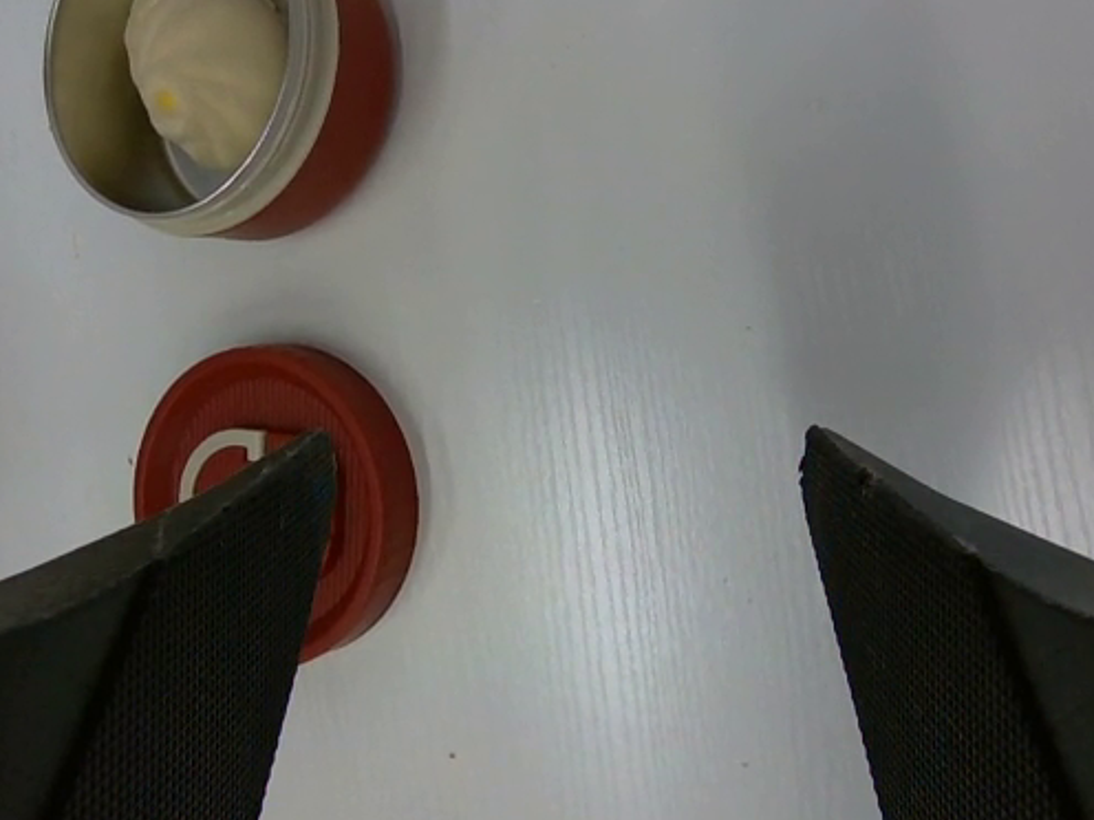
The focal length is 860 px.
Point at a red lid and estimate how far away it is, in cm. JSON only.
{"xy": [241, 402], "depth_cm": 31.5}
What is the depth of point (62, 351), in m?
0.370
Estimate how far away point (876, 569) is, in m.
0.113
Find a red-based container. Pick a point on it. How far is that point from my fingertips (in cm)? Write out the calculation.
Where the fingertips would meet: pixel (562, 449), depth ~ 14.9 cm
Red-based container: pixel (329, 117), depth ~ 27.1 cm
Ahead = object depth - fingertip depth = 27.1 - 14.9 = 12.2 cm
Right of the fingertips ~ -7.5 cm
Down from the fingertips ~ -8.7 cm
Straight-line distance = sqrt(ahead**2 + right**2 + down**2) = sqrt(12.2**2 + (-7.5)**2 + (-8.7)**2) = 16.8 cm
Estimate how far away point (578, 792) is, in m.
0.277
